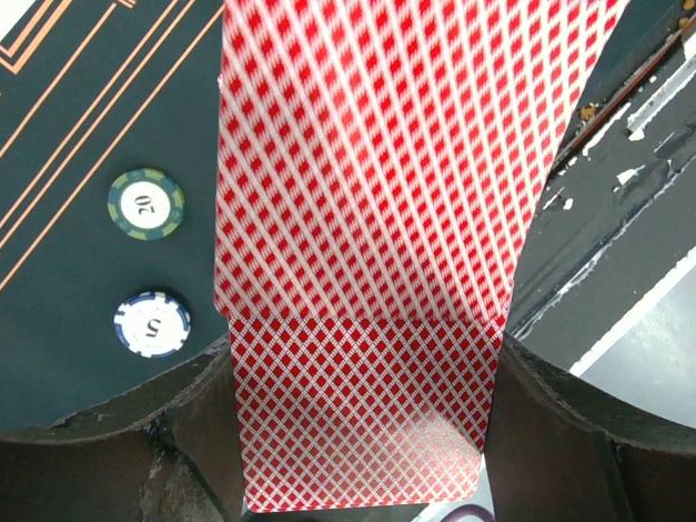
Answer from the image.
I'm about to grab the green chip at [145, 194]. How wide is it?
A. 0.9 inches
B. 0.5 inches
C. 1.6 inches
C
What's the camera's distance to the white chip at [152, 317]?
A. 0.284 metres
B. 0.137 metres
A
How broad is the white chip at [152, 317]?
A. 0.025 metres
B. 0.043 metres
B
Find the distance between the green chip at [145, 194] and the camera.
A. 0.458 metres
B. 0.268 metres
B
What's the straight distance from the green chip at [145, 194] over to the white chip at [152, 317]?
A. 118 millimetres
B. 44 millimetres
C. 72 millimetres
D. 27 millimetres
C
